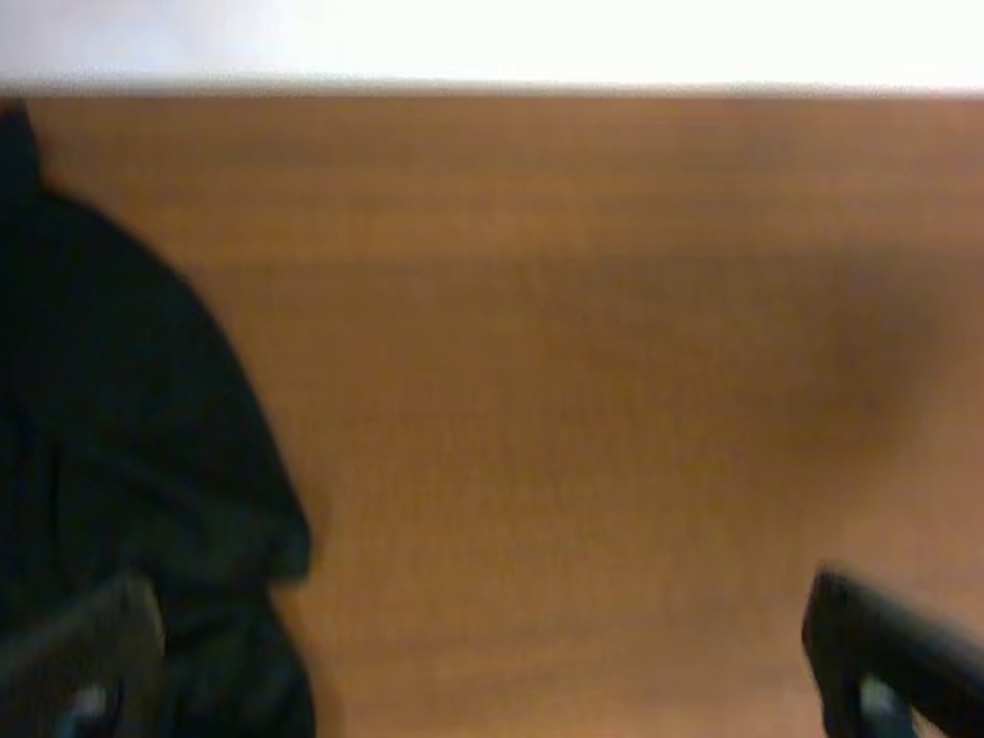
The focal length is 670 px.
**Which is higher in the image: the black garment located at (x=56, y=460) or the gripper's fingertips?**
The black garment located at (x=56, y=460) is higher in the image.

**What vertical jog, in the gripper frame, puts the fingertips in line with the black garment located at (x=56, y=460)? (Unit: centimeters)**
Go 12.3 cm down.

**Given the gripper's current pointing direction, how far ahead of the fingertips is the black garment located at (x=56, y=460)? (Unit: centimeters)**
Something like 22.0 cm.

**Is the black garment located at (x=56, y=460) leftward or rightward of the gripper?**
Left for the black garment located at (x=56, y=460).

